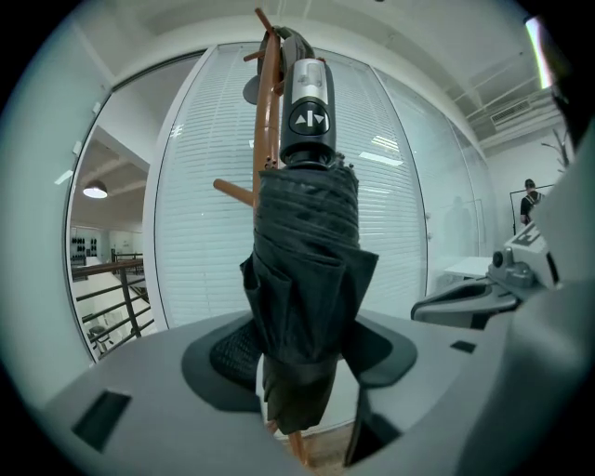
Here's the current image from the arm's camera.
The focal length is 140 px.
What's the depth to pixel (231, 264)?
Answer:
~40.7 cm
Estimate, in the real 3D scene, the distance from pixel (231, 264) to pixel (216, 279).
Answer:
~7.1 cm
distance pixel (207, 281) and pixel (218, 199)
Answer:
~26.1 cm
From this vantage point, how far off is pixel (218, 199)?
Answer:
~40.4 cm
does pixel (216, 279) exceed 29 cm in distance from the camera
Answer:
yes
